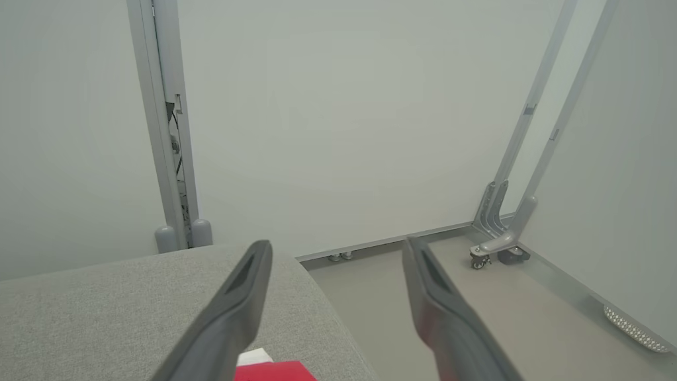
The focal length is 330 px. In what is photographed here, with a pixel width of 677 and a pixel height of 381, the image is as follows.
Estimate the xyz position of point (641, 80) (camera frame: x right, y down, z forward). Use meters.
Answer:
(0.636, -0.231, 0.675)

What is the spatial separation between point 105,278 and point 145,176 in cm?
29.8

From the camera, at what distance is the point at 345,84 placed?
67.0 cm

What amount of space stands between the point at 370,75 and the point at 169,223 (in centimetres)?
51.6

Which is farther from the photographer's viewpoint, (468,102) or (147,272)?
(468,102)

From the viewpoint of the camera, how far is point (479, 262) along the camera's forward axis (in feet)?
2.935

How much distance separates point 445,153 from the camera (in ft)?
2.858

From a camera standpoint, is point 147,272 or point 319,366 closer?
point 319,366

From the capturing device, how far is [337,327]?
0.334 meters

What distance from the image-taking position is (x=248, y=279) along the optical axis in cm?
8.6

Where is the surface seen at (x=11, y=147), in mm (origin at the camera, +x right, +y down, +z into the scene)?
(-514, -68, 482)

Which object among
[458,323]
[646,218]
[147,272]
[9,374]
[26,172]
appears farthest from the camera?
[646,218]

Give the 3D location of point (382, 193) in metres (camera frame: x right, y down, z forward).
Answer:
(0.115, 0.008, 0.853)

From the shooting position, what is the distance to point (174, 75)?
0.544m

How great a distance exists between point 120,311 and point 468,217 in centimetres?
96.3

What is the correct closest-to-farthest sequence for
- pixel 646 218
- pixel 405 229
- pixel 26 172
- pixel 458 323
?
pixel 458 323 → pixel 26 172 → pixel 646 218 → pixel 405 229

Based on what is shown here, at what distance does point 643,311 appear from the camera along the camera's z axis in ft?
2.324

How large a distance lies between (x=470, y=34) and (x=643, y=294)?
2.262 feet

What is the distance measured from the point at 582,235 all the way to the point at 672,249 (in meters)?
0.180

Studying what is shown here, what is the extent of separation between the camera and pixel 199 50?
21.32 inches

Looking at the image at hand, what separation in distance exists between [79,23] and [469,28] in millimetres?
727

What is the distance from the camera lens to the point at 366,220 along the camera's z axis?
87.9cm

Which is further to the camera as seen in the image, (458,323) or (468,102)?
(468,102)
